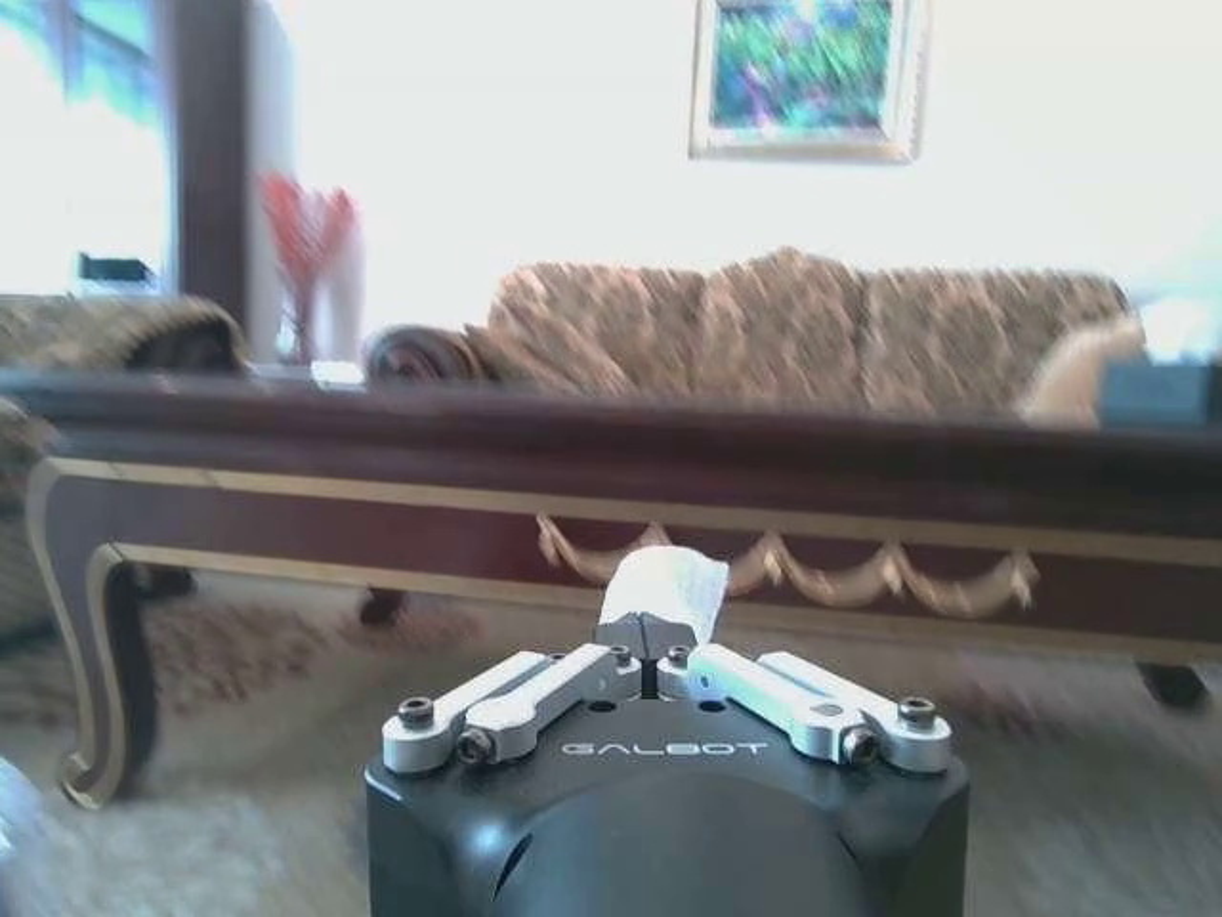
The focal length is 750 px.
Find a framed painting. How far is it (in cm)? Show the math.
Location: (799, 77)
Edges: (695, 74), (920, 81)
Apparent size = √((920 − 695)² + (81 − 74)²) = 225 px
Actual size ≈ 76.6 cm
Depth = focal length × actual size ÷ apparent size = 750 × 76.6 ÷ 225 = 255.3 cm
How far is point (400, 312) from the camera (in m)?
2.94
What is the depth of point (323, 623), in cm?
153.4
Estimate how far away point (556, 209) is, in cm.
280.1
